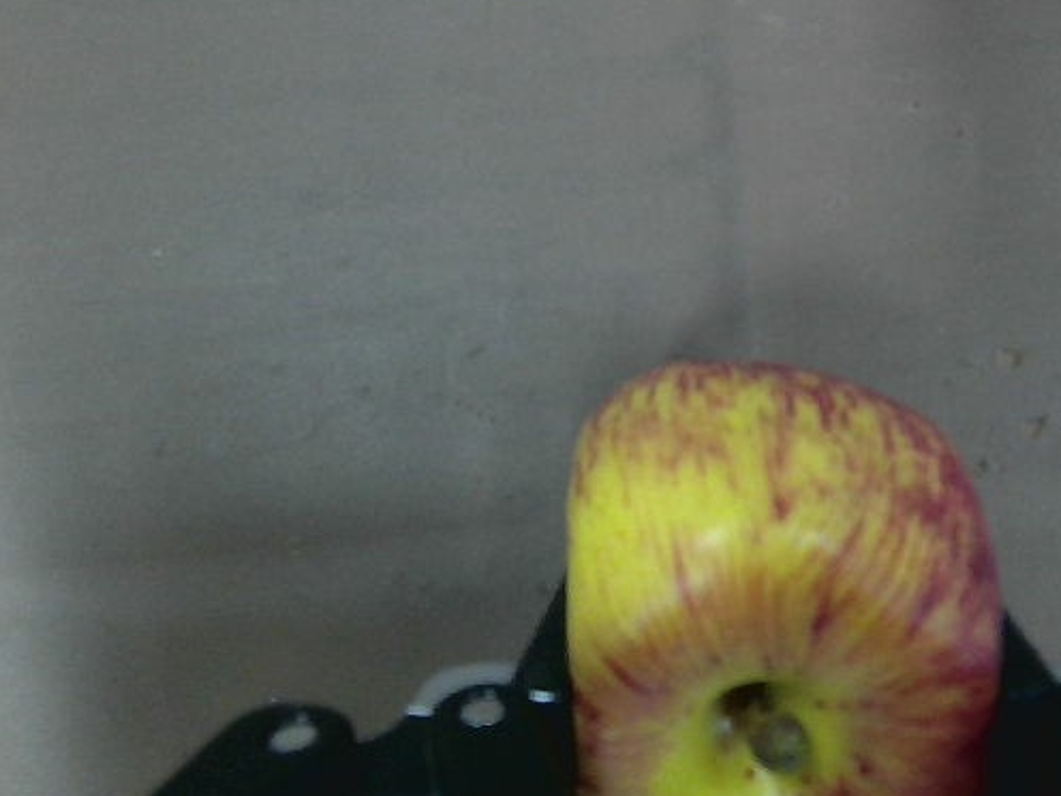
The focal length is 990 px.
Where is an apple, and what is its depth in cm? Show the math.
Position in the image: (786, 604)
Edge pixels: (567, 584), (997, 584)
Apparent size = 997 - 567 = 430 px
True size ≈ 5.5 cm
Depth = focal length * true size / apparent size = 990 * 5.5 / 430 = 12.7 cm
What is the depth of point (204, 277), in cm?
16.0
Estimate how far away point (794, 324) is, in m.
0.17
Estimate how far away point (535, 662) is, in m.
0.12
